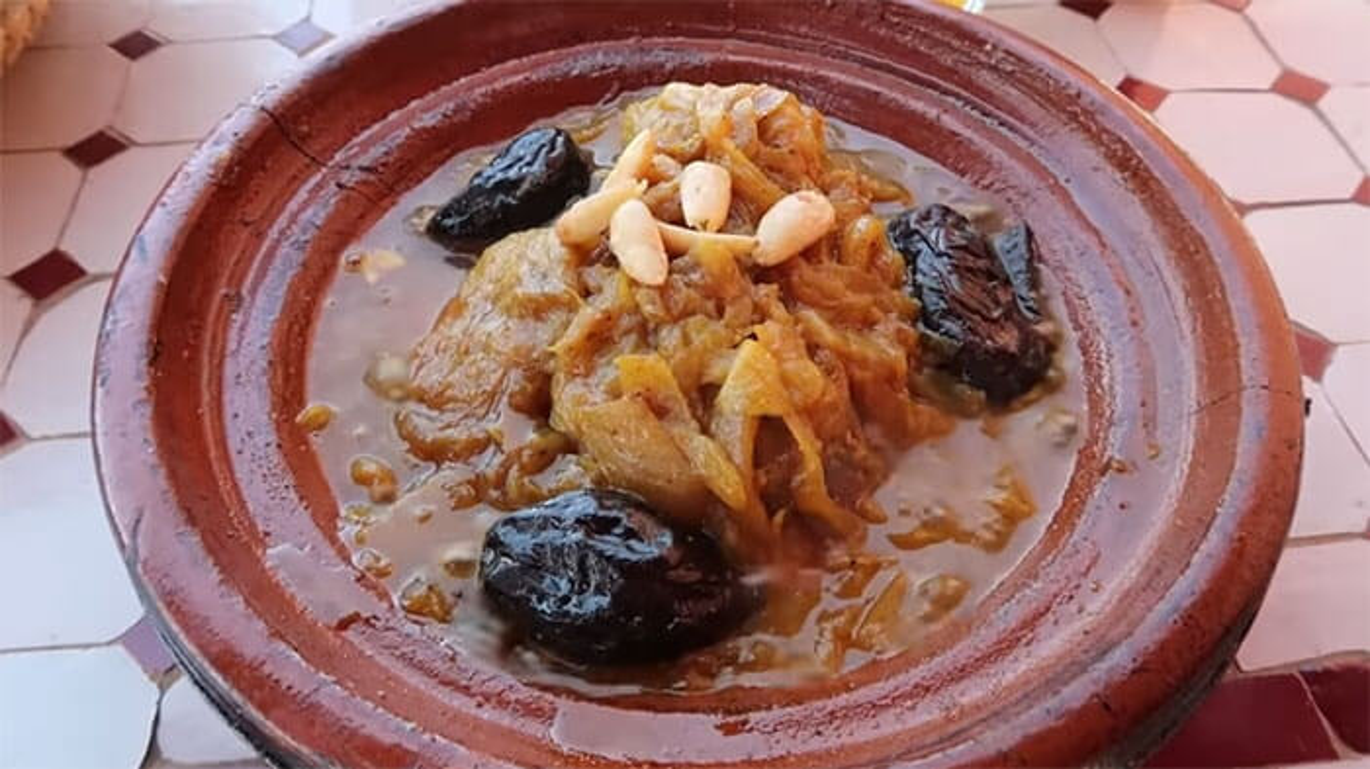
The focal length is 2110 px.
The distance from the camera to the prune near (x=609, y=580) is 359 mm.
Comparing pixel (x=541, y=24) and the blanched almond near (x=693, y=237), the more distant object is pixel (x=541, y=24).
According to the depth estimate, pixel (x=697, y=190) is 389 mm from the camera.
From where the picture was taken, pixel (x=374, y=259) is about 421 mm away.
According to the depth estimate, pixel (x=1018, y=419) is 397 mm from the camera.
